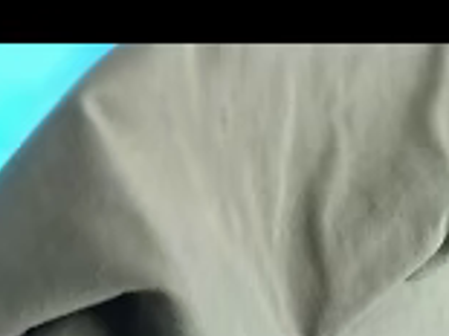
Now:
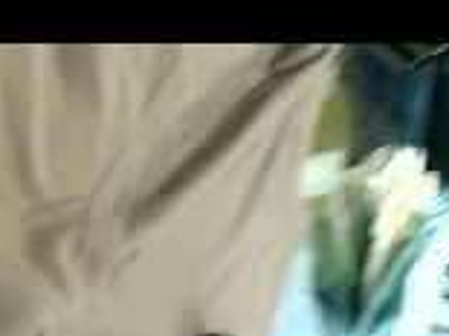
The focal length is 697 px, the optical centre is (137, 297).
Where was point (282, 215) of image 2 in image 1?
out of view
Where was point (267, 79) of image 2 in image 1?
out of view
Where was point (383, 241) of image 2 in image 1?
out of view
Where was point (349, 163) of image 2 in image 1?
out of view
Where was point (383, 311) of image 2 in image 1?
out of view
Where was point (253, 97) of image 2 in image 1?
out of view
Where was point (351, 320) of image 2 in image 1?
out of view
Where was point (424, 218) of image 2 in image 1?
out of view
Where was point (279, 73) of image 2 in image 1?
out of view
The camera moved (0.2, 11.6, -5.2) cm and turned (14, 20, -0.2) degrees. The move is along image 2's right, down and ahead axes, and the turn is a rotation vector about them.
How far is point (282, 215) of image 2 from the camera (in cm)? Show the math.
Same point in image 1: out of view, so can't triangulate
Depth ≈ 66.9 cm
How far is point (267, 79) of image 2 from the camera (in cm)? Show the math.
Same point in image 1: out of view, so can't triangulate
Depth ≈ 58.1 cm
